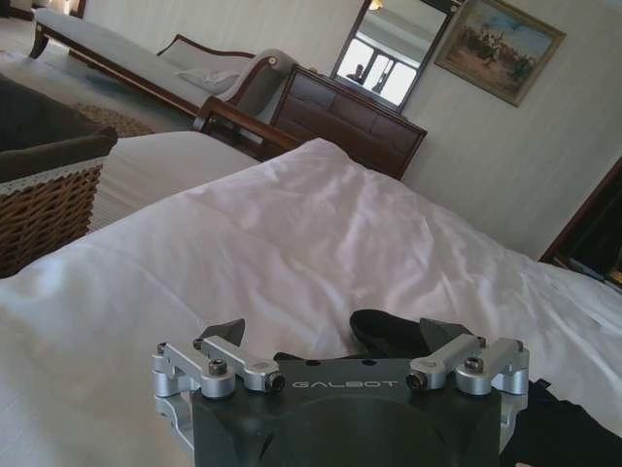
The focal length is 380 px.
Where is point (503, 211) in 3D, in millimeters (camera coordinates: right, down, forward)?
(1697, -236, 3385)

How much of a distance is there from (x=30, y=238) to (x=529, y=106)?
355.7cm

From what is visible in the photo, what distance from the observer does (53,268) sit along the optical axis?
28.4 cm

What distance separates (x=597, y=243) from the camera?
313.1cm

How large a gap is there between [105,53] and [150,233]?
311.4cm

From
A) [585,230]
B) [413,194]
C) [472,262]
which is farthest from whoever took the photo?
[585,230]

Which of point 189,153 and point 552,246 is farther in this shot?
point 552,246

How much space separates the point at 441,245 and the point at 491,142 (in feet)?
8.740

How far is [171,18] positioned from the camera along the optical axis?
10.862 ft

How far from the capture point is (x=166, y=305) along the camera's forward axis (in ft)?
1.026

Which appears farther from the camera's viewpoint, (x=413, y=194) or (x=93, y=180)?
(x=413, y=194)

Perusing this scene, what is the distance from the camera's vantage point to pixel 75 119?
511 millimetres

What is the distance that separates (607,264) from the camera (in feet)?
10.143

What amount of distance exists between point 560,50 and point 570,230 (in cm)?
144.3

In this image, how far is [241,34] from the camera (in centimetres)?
327.2

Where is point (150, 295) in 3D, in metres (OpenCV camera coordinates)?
(-0.131, 0.046, 0.308)

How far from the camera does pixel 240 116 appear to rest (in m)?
1.626

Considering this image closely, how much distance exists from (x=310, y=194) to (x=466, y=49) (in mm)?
2891

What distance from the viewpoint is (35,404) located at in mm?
200

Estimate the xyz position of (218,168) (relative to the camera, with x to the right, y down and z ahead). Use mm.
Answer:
(-311, -229, 1263)

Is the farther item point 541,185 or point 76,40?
point 541,185

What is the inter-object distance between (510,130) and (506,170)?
0.331 metres

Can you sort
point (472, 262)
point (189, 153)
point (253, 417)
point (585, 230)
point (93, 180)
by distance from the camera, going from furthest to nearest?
1. point (585, 230)
2. point (189, 153)
3. point (472, 262)
4. point (93, 180)
5. point (253, 417)
